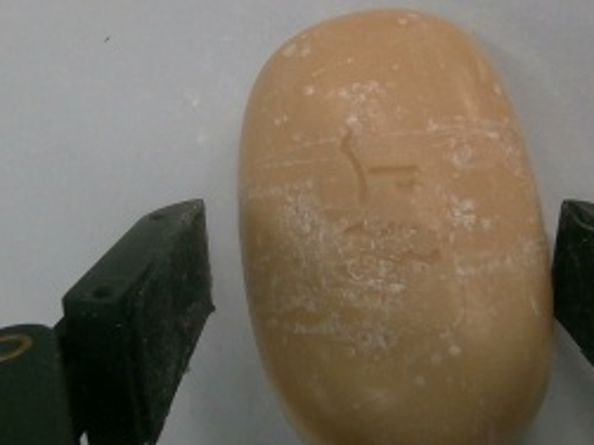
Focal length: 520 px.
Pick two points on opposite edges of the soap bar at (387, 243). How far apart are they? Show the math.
Physical size ~ 4.8 cm
Endpoints: (245, 260), (544, 226)
Apparent size = sqrt((544 - 245)**2 + (260 - 226)**2) = 301 px
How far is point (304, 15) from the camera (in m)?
0.130
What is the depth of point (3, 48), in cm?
14.4
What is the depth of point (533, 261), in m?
0.077
